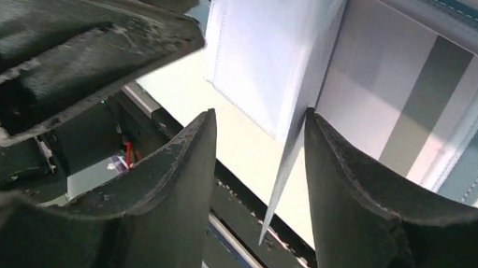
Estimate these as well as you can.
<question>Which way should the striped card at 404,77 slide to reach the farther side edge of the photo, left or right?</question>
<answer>left</answer>
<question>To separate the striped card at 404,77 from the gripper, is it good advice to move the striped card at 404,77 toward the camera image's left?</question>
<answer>no</answer>
